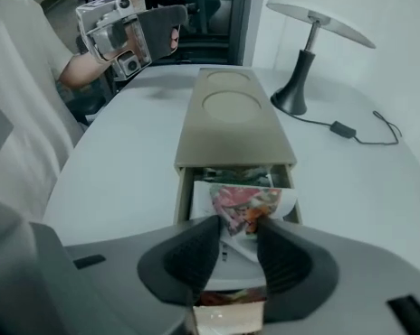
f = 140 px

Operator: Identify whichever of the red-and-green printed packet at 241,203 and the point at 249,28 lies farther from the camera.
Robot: The point at 249,28
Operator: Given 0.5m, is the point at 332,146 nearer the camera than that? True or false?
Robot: True
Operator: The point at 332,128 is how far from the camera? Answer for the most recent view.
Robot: Roughly 0.216m
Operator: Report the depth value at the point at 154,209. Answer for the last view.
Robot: Roughly 0.171m
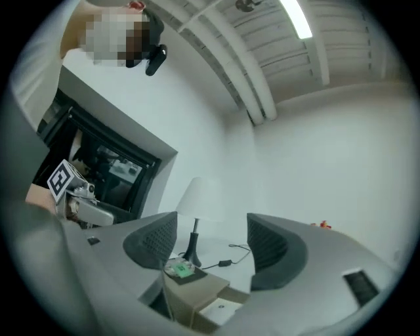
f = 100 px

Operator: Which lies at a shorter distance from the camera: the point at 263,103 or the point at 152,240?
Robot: The point at 152,240
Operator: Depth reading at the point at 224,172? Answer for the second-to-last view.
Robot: Roughly 0.141m
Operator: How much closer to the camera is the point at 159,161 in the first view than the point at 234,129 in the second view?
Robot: 1.231m
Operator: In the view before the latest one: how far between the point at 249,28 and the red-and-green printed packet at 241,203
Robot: Roughly 0.738m
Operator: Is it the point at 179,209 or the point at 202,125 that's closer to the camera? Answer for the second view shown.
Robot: The point at 179,209
